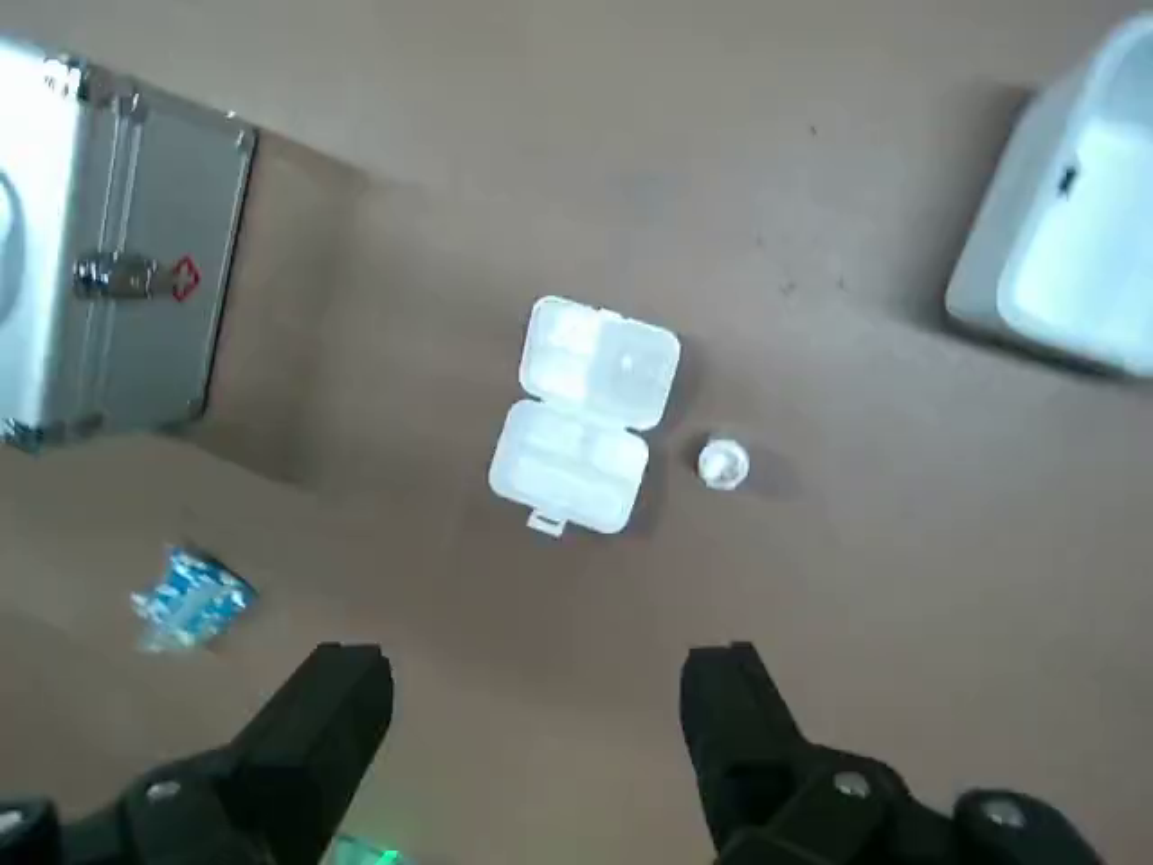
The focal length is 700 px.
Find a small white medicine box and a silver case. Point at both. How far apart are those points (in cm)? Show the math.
Small white medicine box: pixel (599, 370), depth ~ 49.8 cm
Silver case: pixel (114, 166), depth ~ 43.2 cm
Difference in the image plane ~ 32.8 cm
Depth difference = 49.8 - 43.2 = 6.6 cm
Total distance = sqrt(difference in the image plane**2 + depth difference**2) = sqrt(32.8**2 + 6.6**2) = 33.5 cm
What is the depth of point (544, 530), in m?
0.507
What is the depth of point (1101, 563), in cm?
46.5
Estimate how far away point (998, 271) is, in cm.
36.0
